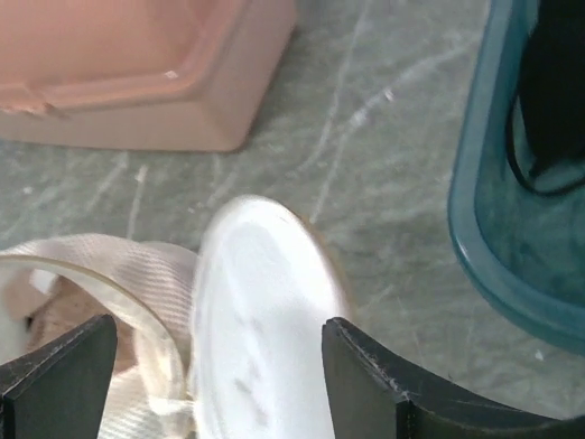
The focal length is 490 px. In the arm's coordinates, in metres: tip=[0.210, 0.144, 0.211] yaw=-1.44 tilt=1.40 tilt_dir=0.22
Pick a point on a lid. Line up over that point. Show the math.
Lid: pixel (269, 293)
Where the gripper would land: (294, 380)
Offset right in the image ≈ -0.004 m
Offset up in the image ≈ 0.035 m
Image right, in the arm's axes = (cos(yaw), sin(yaw)) = (cos(-1.44), sin(-1.44)) = (0.130, -0.991)
Image up, in the arm's axes = (-sin(yaw), cos(yaw)) = (0.991, 0.130)
Move = offset right × image right + offset up × image up = -0.004 × (0.130, -0.991) + 0.035 × (0.991, 0.130) = (0.034, 0.009) m
Goal = tip + move = (0.210, 0.144) + (0.034, 0.009) = (0.244, 0.153) m
Length of the move = √(0.034² + 0.009²) = 0.035 m
Lined up to begin with (within 0.02 m)? 0.035 ≥ 0.02, so no
